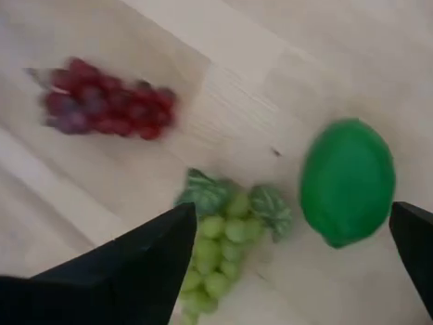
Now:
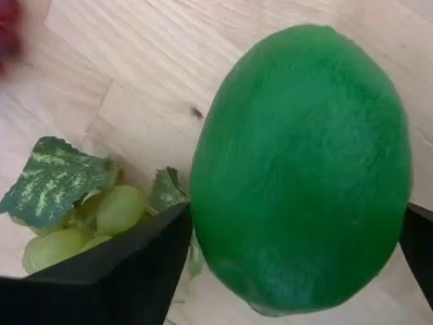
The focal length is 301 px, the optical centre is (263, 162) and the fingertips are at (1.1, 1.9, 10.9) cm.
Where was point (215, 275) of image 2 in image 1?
[311, 226]
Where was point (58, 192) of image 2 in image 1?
[214, 196]
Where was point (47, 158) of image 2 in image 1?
[199, 179]
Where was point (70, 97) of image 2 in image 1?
[200, 145]
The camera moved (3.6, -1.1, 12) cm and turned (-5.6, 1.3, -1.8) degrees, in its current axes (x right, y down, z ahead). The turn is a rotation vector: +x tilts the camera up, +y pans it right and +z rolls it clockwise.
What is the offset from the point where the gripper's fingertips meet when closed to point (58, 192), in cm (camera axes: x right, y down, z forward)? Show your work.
Match in image 1: (214, 196)
Lens distortion: small
Without the rotation = (214, 196) rotated by (5.6, -1.3, 1.8) degrees = (207, 165)
Shift in x = 207 - 58 = 149 px
Pixels from centre = 207 - 263 = -56 px
Depth = (focal length · move right - pixels from centre · move ahead) / shift = (301 · 3.6 - (-56) · 12) / 149 = (1083.6 - (-672)) / 149 = 1755.6 / 149 = 11.8 cm
Right of the camera = (x - centre x) · depth / focal length = (58 - 263) · 11.8 / 301 = -8.0 cm
Down from the camera = (y - centre y) · depth / focal length = (192 - 162) · 11.8 / 301 = 1.2 cm
Offset = (right, down, depth) - fingertips = (-8.0, 1.2, 11.8) - (1.1, 1.9, 10.9) = (-9.1, -0.7, 0.9) cm
Would closing now pinch that exact spot? no
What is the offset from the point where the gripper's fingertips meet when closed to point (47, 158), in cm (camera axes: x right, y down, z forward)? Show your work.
Match in image 1: (199, 179)
Lens distortion: small
Without the rotation = (199, 179) rotated by (5.6, -1.3, 1.8) degrees = (192, 147)
Shift in x = 192 - 47 = 145 px
Pixels from centre = 192 - 263 = -71 px
Depth = (focal length · move right - pixels from centre · move ahead) / shift = (301 · 3.6 - (-71) · 12) / 145 = (1083.6 - (-852)) / 145 = 1935.6 / 145 = 13.3 cm
Right of the camera ≈ -9.7 cm
Down from the camera ≈ -0.2 cm
Offset = (right, down, depth) - fingertips = (-9.7, -0.2, 13.3) - (1.1, 1.9, 10.9) = (-10.8, -2.1, 2.4) cm
Would closing now pinch that exact spot? no
